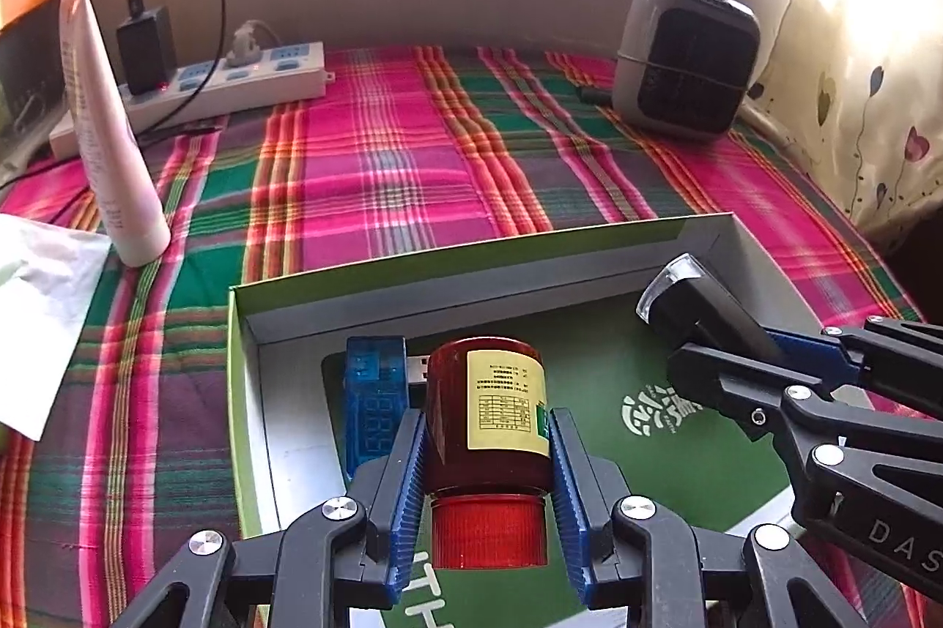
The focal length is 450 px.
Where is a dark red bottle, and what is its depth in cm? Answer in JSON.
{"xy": [486, 467], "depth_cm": 9.4}
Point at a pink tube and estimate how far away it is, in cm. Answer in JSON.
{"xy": [116, 170], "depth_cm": 14.4}
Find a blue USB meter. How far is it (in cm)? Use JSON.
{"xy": [376, 361], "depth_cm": 15.3}
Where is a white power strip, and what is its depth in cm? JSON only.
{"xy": [286, 74], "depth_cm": 28.8}
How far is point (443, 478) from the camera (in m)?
0.097
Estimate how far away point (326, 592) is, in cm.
5.7
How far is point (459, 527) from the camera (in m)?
0.092
